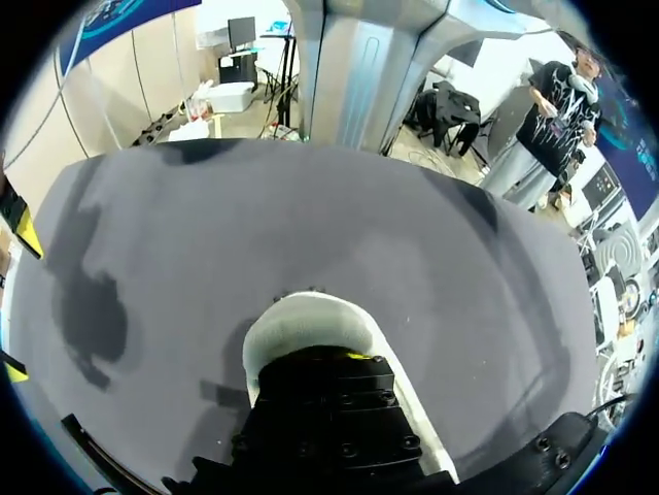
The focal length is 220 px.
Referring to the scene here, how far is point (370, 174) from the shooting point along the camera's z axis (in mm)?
269

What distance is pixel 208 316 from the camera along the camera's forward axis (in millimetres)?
162

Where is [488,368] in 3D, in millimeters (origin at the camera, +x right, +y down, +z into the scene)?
(177, 128, 165)

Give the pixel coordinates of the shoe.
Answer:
[309,325]

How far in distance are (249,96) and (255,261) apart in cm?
222.9

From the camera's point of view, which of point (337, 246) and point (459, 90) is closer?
point (337, 246)

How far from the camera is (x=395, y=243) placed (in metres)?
0.223

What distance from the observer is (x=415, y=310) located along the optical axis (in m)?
0.190

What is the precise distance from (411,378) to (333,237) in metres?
0.154

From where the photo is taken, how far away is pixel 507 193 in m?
1.015

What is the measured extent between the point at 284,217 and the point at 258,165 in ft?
0.299

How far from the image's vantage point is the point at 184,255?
184mm

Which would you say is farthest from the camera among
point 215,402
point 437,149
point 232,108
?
point 437,149

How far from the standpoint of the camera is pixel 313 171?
25.7 centimetres

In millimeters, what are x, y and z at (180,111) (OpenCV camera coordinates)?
(-1614, -1539, 1606)

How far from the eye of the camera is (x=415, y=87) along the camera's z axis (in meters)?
0.451

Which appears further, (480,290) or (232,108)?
(232,108)

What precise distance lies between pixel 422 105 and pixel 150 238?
2245 millimetres
